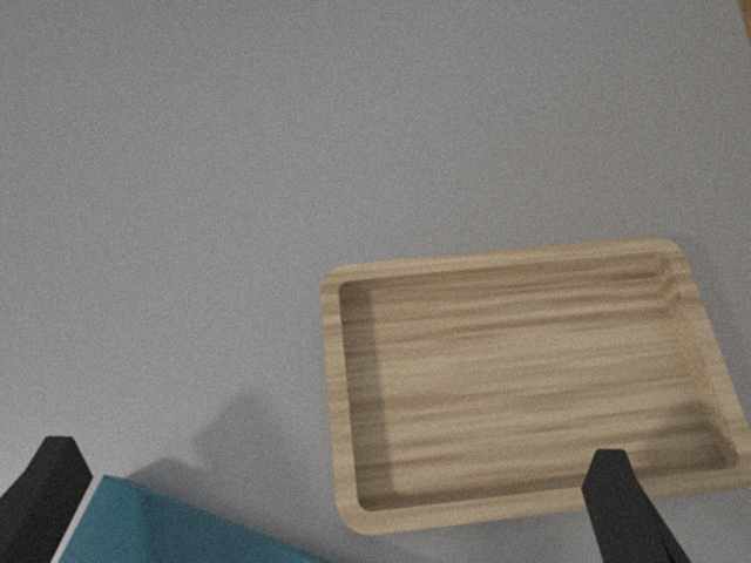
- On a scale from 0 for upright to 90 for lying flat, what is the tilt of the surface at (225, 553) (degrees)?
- 90°
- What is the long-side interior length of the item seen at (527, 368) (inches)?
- 3.3 inches
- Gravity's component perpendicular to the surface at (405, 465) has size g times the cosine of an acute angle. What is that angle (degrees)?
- 0°
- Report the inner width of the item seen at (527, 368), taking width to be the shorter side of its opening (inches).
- 2.1 inches
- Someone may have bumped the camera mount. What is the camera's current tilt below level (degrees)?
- 67°
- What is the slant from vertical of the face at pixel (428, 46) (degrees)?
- 90°
